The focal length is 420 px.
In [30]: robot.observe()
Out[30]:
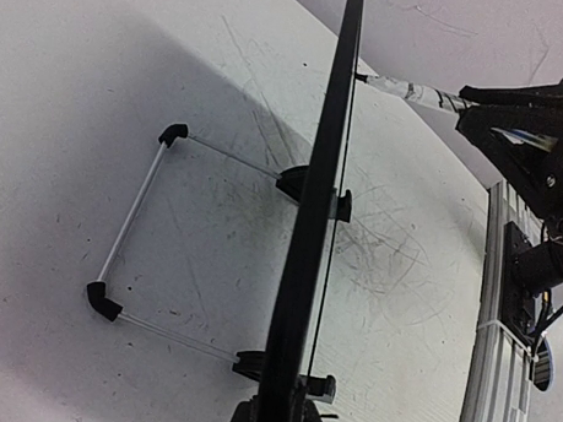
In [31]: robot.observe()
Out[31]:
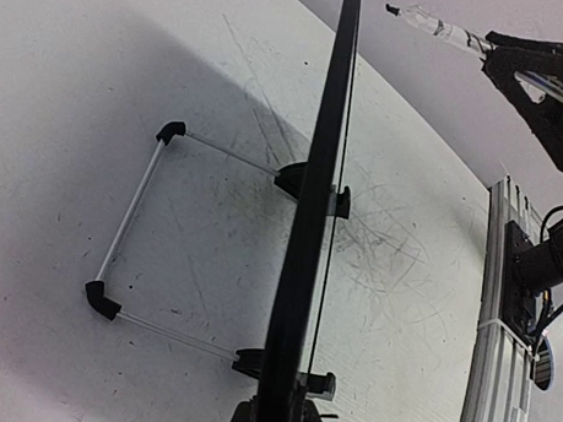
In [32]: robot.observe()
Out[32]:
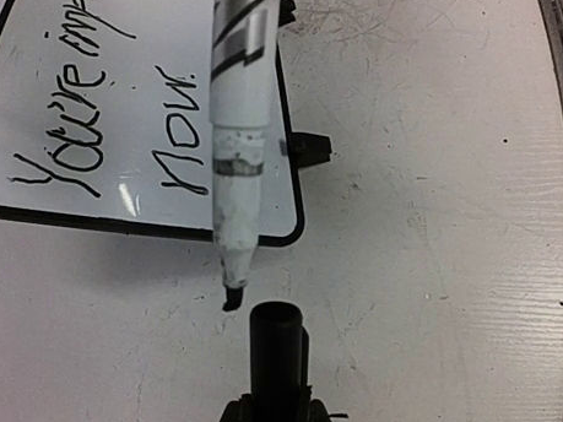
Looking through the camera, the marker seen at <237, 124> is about 62 millimetres away.
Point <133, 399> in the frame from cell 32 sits 303 millimetres from the camera.
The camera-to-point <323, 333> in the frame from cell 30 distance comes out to 309 millimetres.
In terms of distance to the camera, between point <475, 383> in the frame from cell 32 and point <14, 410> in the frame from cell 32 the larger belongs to point <14, 410> in the frame from cell 32.
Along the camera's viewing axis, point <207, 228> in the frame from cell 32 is 229 millimetres out.
